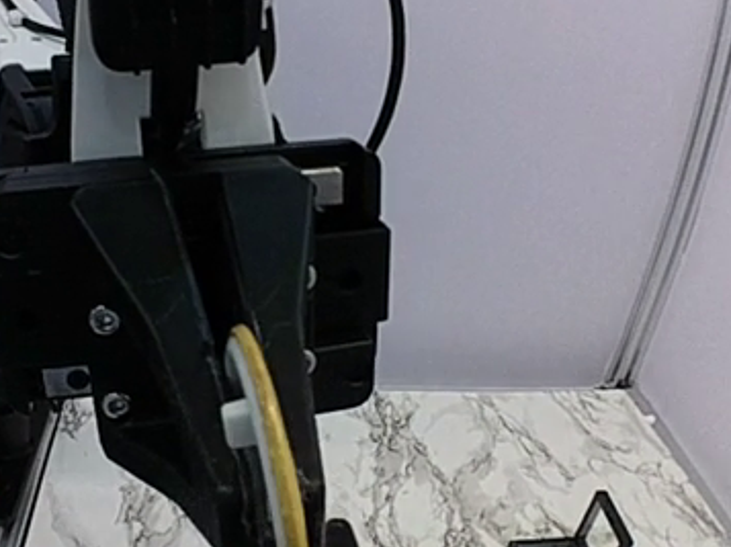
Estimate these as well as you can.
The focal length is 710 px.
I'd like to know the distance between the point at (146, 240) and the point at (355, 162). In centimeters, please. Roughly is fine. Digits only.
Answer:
7
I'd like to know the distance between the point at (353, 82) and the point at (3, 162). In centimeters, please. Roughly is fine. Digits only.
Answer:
51
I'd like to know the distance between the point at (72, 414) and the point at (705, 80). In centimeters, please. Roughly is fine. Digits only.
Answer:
85
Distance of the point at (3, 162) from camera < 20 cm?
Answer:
no
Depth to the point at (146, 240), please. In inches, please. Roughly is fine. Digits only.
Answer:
5
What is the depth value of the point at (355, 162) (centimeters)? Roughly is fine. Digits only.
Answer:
18
